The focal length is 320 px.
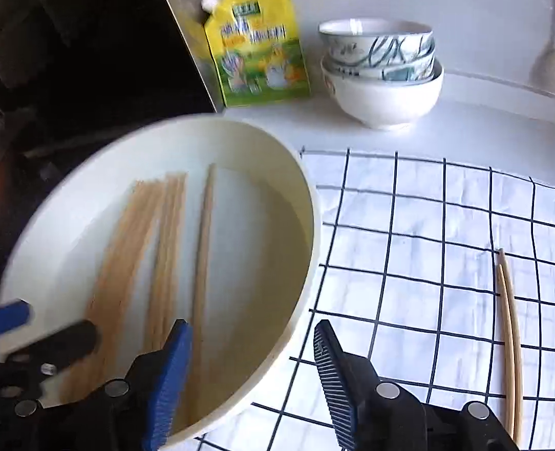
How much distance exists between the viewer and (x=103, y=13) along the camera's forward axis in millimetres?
295

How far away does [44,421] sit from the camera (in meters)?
0.053

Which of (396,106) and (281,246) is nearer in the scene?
(281,246)

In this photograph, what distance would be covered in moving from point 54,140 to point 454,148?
722 millimetres

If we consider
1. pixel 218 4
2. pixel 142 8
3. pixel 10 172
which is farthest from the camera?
pixel 218 4

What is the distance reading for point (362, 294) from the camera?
0.223m

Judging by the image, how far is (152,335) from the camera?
21.0 centimetres

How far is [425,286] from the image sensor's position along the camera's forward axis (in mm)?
216

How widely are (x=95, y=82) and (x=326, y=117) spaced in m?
0.354

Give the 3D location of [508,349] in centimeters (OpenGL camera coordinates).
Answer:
(16.7, -8.1, -16.7)

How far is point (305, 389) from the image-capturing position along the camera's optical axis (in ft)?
0.619

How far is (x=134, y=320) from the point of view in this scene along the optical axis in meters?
0.221

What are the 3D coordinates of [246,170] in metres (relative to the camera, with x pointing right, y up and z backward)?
(-0.028, 0.051, -0.287)

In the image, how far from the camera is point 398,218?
0.255 metres

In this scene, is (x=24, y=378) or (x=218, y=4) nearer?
(x=24, y=378)

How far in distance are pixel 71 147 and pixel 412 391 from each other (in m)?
0.670

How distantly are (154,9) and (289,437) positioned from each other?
44.2 cm

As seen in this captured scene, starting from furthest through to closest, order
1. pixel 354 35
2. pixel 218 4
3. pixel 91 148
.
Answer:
pixel 91 148, pixel 218 4, pixel 354 35

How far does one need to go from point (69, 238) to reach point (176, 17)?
0.287 m

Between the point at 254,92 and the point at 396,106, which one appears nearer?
the point at 396,106

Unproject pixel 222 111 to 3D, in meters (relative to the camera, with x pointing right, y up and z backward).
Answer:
(-0.076, 0.167, -0.434)

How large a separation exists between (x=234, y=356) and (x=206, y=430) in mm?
74

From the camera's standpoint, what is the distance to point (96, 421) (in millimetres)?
55
